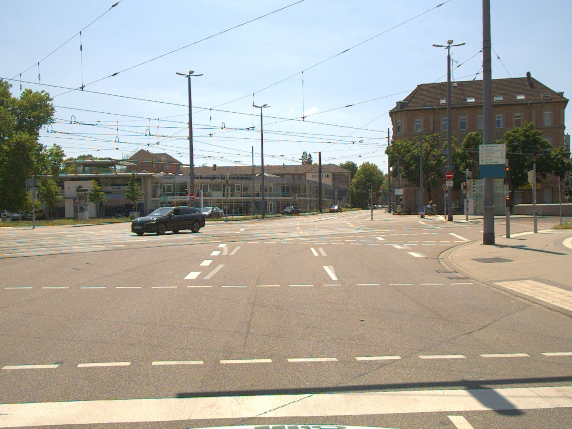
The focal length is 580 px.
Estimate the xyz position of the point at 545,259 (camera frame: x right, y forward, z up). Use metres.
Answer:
(7.10, 16.00, -1.18)

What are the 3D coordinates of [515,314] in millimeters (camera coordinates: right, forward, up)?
(3422, 8733, -1425)

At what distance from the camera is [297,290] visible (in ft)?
36.4

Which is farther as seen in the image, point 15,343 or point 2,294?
point 2,294

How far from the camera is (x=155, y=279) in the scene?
12776 millimetres

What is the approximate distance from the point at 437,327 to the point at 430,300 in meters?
2.28

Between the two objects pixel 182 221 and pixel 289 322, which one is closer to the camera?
pixel 289 322

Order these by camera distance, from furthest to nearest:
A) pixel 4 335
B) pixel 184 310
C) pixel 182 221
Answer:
pixel 182 221, pixel 184 310, pixel 4 335

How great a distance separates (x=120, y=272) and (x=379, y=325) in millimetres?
8140

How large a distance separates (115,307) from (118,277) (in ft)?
13.7

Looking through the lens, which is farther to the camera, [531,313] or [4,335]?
[531,313]

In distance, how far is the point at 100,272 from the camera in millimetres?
13888

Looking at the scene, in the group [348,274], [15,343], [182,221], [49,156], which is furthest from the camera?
[49,156]

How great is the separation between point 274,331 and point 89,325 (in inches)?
97.4

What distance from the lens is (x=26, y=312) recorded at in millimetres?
8500

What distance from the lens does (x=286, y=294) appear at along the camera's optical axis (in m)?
10.6

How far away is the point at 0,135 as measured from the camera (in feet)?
216

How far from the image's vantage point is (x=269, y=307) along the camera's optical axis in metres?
9.11

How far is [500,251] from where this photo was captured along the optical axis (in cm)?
1918

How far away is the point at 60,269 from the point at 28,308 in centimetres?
601

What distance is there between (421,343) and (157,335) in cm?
309

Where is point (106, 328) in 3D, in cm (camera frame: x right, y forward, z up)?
(-231, 738, -140)

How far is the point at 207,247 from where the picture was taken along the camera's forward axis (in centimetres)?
2159
